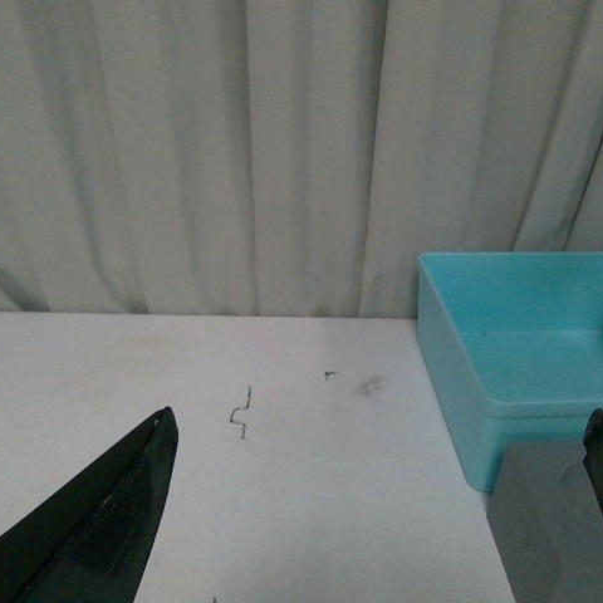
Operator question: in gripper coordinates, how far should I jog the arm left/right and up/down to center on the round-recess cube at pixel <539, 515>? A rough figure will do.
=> 12 centimetres to the right; 18 centimetres down
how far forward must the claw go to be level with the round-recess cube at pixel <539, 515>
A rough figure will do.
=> about 11 centimetres
